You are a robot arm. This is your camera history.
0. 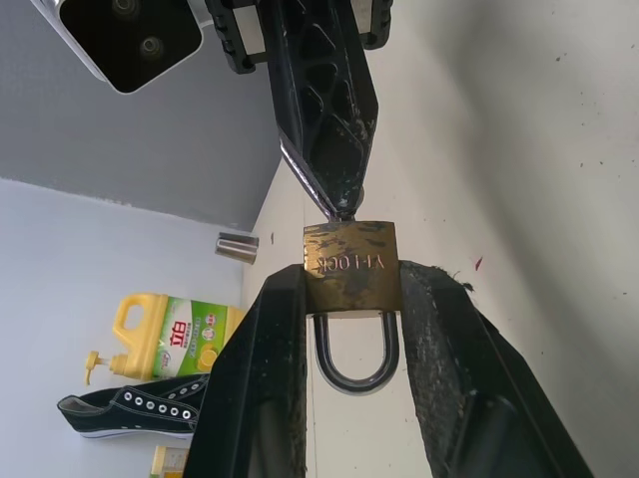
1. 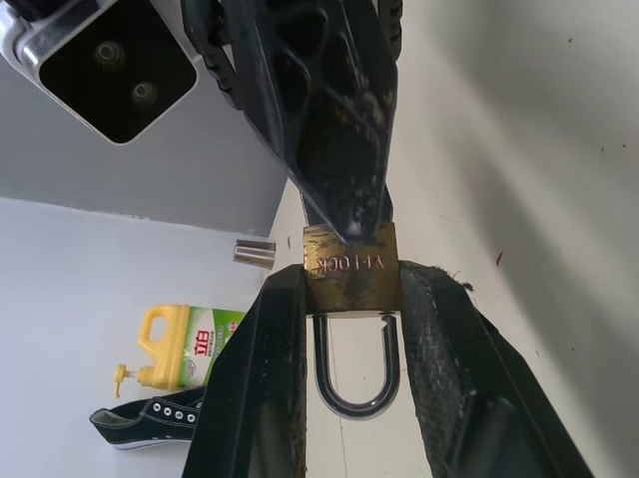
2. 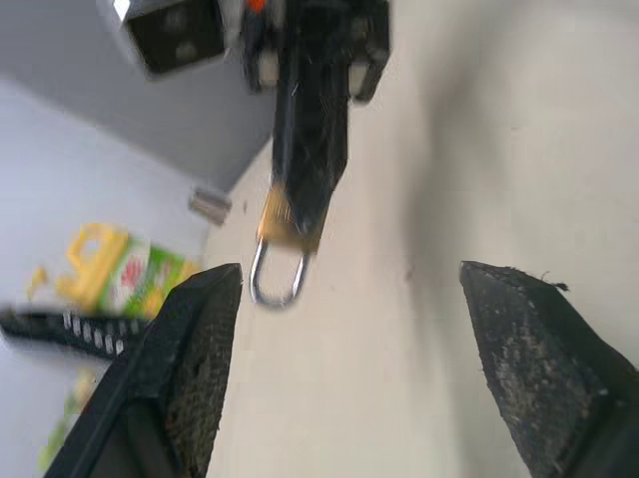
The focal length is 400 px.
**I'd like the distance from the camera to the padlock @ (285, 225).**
Roughly 5.1 in from the viewpoint.

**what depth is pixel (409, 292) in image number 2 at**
Pixel (409, 292) in image number 2 sits about 8.3 in away.

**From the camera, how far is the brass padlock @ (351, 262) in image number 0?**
3.8 in or so.

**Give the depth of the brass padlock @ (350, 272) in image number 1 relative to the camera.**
The brass padlock @ (350, 272) in image number 1 sits about 3.6 in away.

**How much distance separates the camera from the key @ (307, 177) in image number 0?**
Its depth is about 4.2 in.

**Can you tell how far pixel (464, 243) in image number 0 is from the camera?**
I'd estimate 7.6 in.

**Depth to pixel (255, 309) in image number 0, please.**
It's roughly 3.0 in from the lens.

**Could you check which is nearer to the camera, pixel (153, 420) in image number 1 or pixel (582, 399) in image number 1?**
Pixel (582, 399) in image number 1, by the look of it.

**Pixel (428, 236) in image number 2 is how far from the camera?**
Maybe 8.4 in.

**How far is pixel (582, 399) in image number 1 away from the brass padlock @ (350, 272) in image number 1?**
Somewhere around 3.5 in.

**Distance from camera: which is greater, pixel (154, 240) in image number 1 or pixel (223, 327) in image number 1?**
Farther: pixel (154, 240) in image number 1

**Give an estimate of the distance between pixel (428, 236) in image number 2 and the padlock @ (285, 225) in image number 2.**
That's roughly 4.3 in.

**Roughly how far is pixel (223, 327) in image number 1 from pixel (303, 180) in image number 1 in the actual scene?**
Around 24.2 in.

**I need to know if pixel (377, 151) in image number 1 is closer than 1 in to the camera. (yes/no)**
no

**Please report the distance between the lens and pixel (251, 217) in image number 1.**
It's about 33.8 in away.

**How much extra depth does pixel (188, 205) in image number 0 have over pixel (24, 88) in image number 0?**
9.0 in, approximately.

